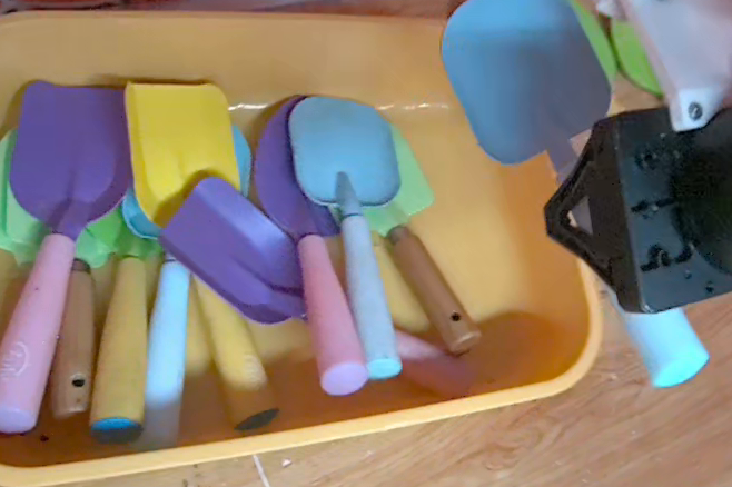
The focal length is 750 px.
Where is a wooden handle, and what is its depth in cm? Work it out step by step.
Position in the image: (423, 275)
Opposite edges: (391, 231), (467, 349)
Size in pixels = √((467 − 391)² + (349 − 231)²) = 140 px
True size ≈ 9.1 cm
Depth = focal length × true size / size in pixels = 750 × 9.1 / 140 = 48.8 cm
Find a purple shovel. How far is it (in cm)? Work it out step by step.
Position in the image: (67, 150)
Opposite edges: (36, 423), (82, 88)
Size in pixels = √((82 − 36)² + (423 − 88)²) = 338 px
True size ≈ 18.9 cm
Depth = focal length × true size / size in pixels = 750 × 18.9 / 338 = 41.9 cm
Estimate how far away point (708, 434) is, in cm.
51.7
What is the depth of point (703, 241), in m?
0.273
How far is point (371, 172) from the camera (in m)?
0.481
